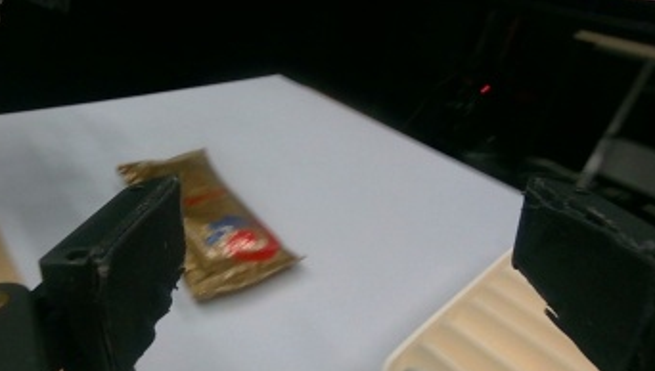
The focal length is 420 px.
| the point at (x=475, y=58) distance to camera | 82 inches |
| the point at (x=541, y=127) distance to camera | 65 inches |
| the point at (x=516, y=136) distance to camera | 75 inches |
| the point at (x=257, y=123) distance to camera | 23 inches |
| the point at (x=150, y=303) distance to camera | 3 inches |
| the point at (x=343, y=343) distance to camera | 12 inches |
